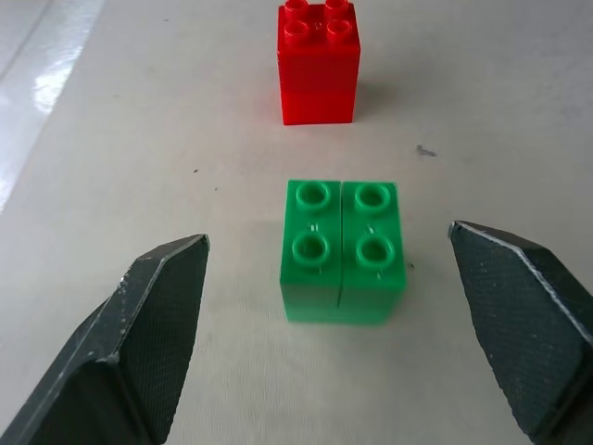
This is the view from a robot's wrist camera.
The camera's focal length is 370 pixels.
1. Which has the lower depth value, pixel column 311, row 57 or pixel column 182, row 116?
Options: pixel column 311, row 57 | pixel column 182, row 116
pixel column 311, row 57
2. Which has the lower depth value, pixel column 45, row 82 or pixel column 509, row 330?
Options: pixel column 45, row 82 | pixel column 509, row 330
pixel column 509, row 330
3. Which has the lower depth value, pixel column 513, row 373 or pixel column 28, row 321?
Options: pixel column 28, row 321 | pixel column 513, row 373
pixel column 513, row 373
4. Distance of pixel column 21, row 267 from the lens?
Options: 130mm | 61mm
130mm
